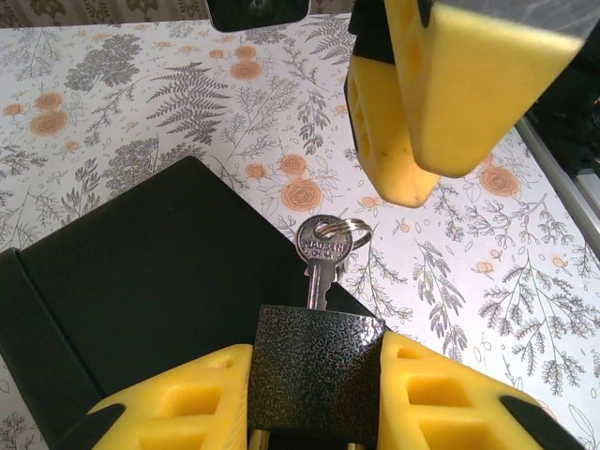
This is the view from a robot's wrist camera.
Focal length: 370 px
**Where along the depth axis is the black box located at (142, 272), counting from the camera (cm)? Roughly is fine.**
12 cm

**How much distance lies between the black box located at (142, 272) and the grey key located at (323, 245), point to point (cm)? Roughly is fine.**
6 cm

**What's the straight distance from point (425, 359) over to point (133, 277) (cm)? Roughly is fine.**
9 cm

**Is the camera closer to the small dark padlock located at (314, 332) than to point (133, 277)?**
Yes

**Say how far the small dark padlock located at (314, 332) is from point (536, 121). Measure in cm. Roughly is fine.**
45 cm

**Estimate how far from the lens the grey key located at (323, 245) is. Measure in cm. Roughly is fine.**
10 cm

